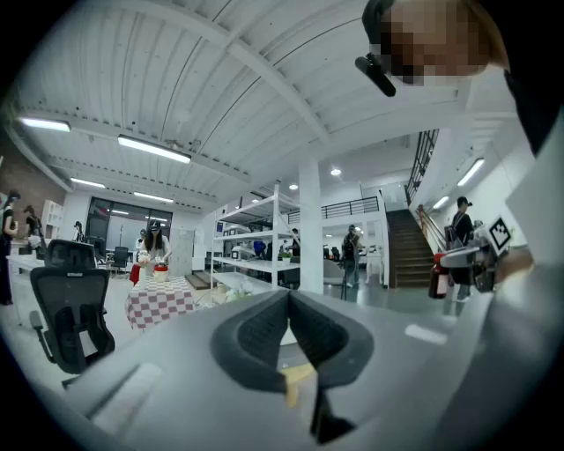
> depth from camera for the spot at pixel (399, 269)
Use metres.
2.694 metres.
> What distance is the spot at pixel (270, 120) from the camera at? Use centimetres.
153.8 centimetres.
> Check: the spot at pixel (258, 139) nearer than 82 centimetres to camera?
No.
